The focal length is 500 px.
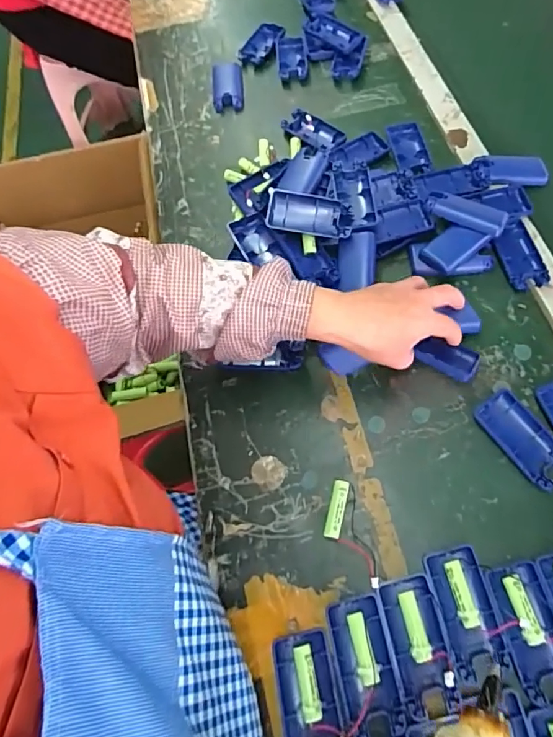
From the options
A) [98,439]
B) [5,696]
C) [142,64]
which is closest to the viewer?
[5,696]

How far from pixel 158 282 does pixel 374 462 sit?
0.839ft

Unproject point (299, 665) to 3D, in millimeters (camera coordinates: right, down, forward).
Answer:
(22, 228, 413)

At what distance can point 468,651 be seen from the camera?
0.402m

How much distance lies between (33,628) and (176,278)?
260 mm

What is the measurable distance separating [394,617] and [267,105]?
2.208 ft

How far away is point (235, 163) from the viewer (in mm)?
656

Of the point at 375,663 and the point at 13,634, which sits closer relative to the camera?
the point at 13,634

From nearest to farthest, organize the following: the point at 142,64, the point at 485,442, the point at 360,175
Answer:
the point at 485,442
the point at 360,175
the point at 142,64

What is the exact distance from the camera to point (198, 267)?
0.423m

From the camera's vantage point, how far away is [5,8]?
44.02 inches

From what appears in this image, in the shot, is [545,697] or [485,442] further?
[485,442]

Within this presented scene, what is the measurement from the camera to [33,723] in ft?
0.734

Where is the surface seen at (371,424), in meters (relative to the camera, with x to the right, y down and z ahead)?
(0.096, 0.053, 0.489)

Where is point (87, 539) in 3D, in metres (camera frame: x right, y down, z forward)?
(-0.089, 0.080, 0.261)

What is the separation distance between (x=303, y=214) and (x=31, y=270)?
0.988 ft

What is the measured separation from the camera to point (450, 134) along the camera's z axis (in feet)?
2.086

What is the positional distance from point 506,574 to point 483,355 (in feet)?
0.671

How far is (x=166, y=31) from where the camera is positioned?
0.817 meters

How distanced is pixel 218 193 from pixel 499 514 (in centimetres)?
49.9

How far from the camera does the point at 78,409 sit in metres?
0.302

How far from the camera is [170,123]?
2.371 ft

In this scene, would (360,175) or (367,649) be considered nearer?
(367,649)
